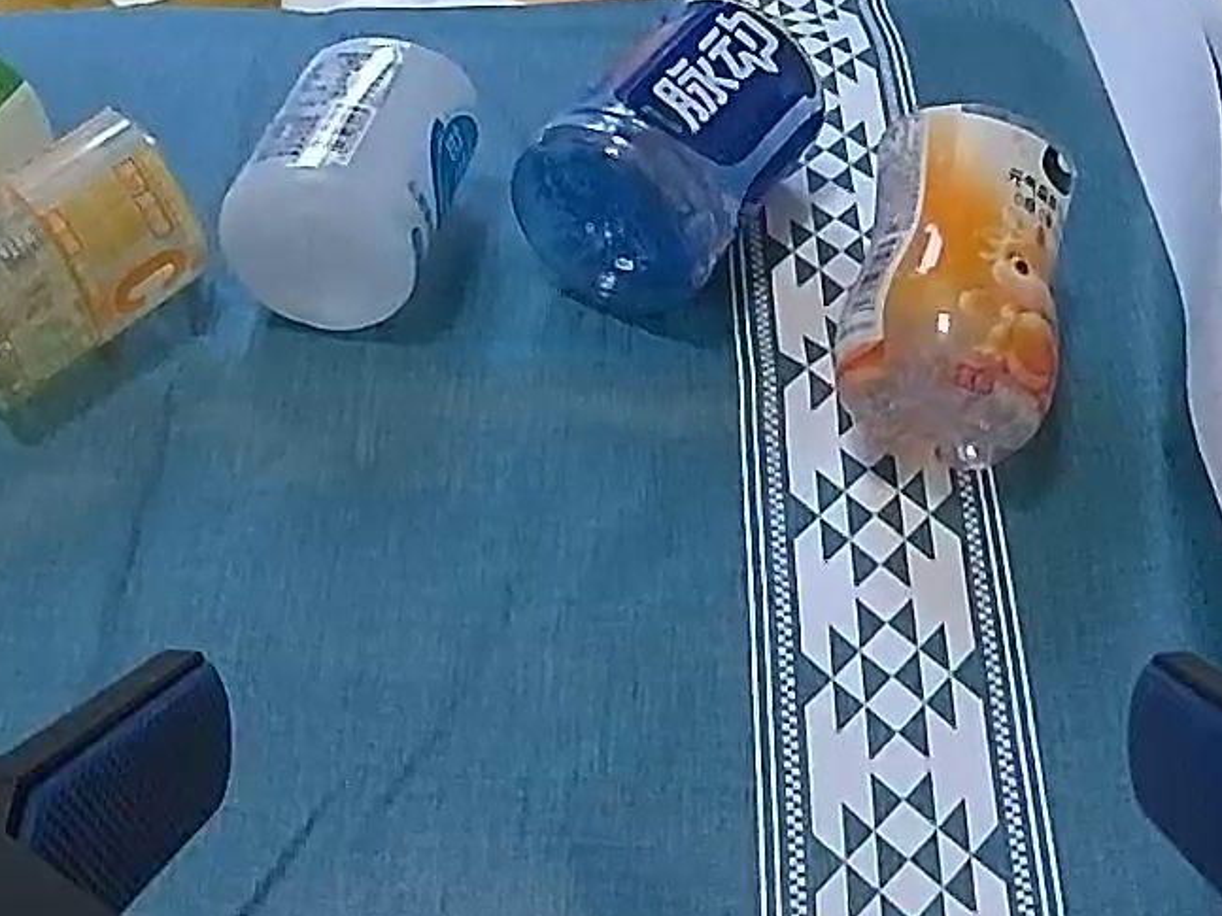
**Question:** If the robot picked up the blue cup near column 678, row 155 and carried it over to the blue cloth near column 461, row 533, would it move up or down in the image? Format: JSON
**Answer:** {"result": "down"}

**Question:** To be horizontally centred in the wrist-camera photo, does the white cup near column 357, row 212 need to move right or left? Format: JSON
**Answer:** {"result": "right"}

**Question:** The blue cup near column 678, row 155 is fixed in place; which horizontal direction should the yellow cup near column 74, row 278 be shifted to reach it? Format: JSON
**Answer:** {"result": "right"}

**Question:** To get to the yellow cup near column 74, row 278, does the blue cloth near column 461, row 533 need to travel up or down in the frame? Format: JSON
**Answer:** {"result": "up"}

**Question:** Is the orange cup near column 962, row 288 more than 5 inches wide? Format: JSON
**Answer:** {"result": false}

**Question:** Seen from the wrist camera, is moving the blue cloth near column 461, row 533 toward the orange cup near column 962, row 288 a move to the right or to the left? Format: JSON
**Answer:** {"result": "right"}

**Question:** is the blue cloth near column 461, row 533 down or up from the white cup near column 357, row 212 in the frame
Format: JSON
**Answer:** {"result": "down"}

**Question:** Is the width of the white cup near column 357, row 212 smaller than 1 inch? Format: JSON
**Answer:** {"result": false}

